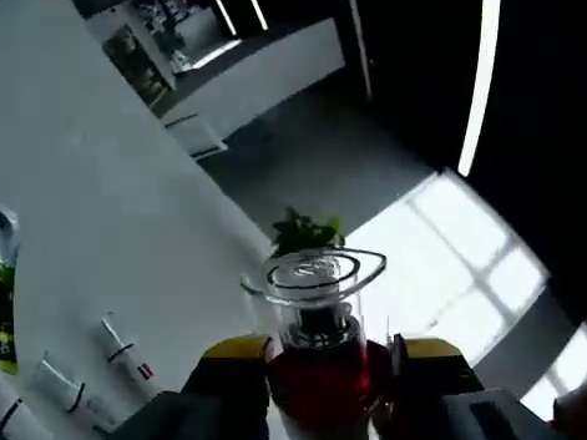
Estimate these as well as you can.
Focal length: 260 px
How long would a straight line from the spot at (x=104, y=264) to the potted plant seen at (x=300, y=229) be? Answer in m. Number only.
0.82
Give me the range from the camera to the potted plant seen at (x=300, y=229). Answer in m. Number only.
1.05
Is the gap between the camera and the spot at (x=453, y=192) smaller than 1 m? Write 1 for yes and 0 for no.
0
What is the direct line distance between the spot at (x=486, y=244) and the spot at (x=227, y=124)? Answer in m. Number only.
3.01
Guess how far the spot at (x=165, y=160) is from the lens. Answer in m. Number only.
0.75
